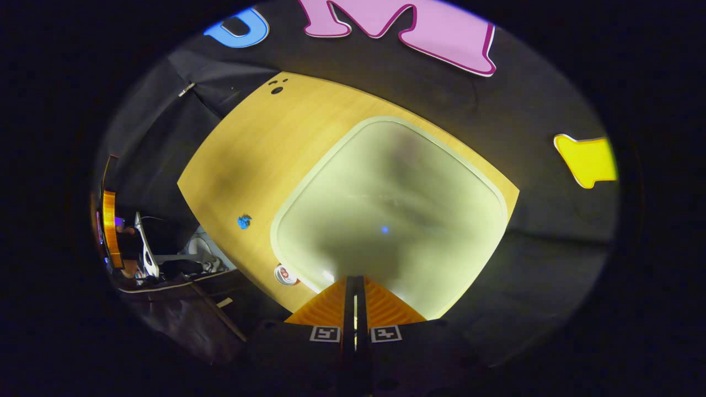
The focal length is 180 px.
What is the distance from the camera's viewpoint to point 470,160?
431mm

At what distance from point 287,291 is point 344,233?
0.38m

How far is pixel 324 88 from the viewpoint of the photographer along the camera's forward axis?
521 millimetres

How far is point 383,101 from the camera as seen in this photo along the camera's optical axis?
48.9 cm

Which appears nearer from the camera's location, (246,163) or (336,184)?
(336,184)

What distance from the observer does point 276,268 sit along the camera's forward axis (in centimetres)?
32.7

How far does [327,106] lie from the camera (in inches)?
19.82

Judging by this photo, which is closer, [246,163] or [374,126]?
[374,126]

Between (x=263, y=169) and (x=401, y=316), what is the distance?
53.6 centimetres

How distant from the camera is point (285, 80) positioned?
551mm

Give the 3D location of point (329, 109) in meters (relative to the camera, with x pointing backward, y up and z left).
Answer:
(-0.501, 0.351, 0.079)

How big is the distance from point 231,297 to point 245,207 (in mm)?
303

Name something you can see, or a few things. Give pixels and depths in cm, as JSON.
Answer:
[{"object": "desk", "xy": [265, 143], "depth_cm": 49.7}]

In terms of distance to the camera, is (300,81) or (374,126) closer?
(374,126)

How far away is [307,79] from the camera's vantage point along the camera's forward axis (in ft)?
1.77

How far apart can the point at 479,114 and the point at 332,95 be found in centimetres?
48.2

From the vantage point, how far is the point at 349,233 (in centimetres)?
17.0

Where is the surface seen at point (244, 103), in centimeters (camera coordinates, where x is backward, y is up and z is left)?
(-55.0, 50.4, 48.3)
